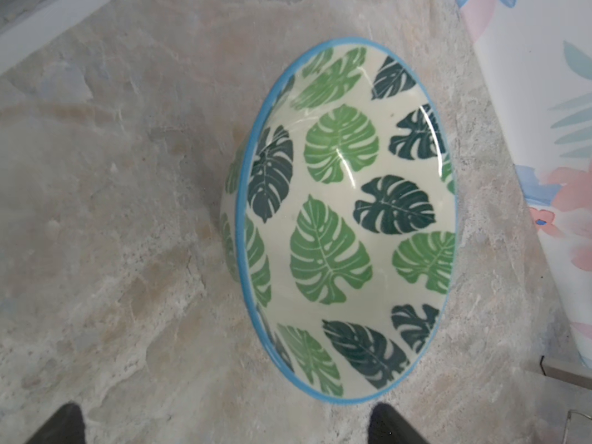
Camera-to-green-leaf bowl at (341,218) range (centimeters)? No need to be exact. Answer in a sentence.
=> The range from the camera to the green-leaf bowl at (341,218) is 20 centimeters.
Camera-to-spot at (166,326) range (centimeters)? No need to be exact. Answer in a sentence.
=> The range from the camera to the spot at (166,326) is 15 centimeters.
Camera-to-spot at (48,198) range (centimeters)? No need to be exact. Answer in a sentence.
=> The range from the camera to the spot at (48,198) is 12 centimeters.
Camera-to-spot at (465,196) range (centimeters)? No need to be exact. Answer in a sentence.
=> The range from the camera to the spot at (465,196) is 32 centimeters.
